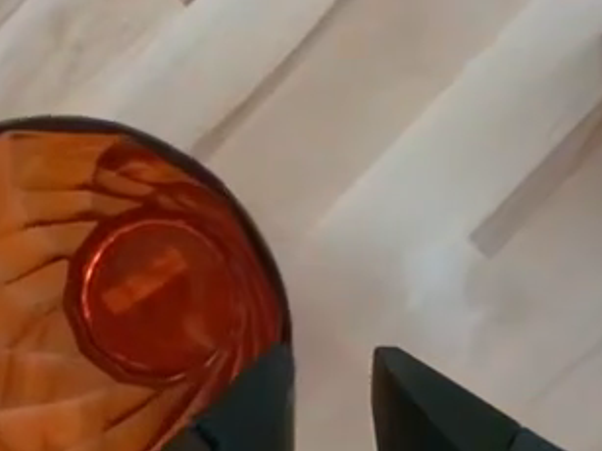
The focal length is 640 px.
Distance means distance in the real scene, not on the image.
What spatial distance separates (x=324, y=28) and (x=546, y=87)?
95 mm

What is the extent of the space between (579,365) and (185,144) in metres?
0.185

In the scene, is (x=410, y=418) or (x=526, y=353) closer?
(x=410, y=418)

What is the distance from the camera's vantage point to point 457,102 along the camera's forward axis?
0.267 meters

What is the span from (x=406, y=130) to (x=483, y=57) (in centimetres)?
4.4

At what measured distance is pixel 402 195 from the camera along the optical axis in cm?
26.3

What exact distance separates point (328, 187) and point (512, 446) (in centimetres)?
19.8

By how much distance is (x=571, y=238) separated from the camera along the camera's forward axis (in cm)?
26.4

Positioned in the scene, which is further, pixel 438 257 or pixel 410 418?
pixel 438 257

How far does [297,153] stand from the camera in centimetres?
26.2

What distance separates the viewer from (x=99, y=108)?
0.260 metres

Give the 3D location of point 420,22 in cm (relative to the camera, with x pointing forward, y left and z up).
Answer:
(26.9, -4.9, 8.3)

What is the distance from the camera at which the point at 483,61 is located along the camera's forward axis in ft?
0.882

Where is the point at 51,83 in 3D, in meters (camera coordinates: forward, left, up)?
(0.260, 0.102, 0.058)

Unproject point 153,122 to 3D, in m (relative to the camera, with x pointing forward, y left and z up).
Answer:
(0.260, 0.060, 0.042)

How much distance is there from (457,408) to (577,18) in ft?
0.790

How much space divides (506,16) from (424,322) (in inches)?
5.16

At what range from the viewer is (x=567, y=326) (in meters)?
0.261

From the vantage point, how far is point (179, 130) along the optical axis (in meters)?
0.261

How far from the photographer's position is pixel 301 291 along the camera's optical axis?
10.14 inches

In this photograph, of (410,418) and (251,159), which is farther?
(251,159)
